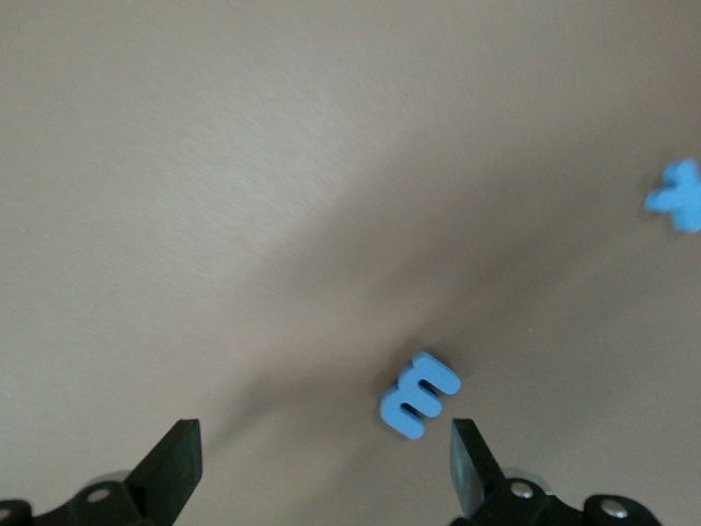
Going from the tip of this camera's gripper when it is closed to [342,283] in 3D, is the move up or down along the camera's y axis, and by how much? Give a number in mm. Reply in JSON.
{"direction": "up", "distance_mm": 55}

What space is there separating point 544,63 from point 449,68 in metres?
0.040

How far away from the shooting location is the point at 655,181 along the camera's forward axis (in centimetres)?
18.3

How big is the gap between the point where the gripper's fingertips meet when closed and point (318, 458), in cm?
4.9

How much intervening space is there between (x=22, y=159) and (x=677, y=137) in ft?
0.938

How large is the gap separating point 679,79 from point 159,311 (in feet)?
0.814

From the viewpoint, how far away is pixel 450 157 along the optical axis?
0.601 ft

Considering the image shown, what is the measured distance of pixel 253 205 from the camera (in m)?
0.187

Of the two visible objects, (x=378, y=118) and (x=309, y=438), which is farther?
(x=309, y=438)

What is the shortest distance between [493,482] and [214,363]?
134 millimetres

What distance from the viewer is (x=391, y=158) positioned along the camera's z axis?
184mm

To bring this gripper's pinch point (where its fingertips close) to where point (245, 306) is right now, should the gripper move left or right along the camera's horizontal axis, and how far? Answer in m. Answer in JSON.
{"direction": "left", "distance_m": 0.039}

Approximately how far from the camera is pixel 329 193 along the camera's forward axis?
18.6 centimetres

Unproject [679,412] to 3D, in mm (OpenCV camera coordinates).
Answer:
(153, 68, 198)

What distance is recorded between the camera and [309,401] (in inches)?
7.85

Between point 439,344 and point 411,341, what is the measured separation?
1.3 centimetres

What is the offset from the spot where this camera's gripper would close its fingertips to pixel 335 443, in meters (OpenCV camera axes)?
(0.002, 0.021, 0.038)

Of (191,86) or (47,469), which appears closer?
(191,86)

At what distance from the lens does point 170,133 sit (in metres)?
0.184

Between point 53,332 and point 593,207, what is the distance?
0.253 metres

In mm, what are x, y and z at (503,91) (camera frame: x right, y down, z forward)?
(63, -75, 179)

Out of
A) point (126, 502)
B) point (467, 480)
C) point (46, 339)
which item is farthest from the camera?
point (46, 339)

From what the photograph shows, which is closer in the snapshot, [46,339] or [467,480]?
[467,480]

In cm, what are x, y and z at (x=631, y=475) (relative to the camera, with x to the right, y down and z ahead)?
(13.3, 10.0, 20.2)

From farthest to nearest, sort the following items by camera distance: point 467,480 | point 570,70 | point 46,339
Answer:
point 46,339 → point 570,70 → point 467,480

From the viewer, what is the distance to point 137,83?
7.13 inches

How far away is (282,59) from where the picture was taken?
0.586ft
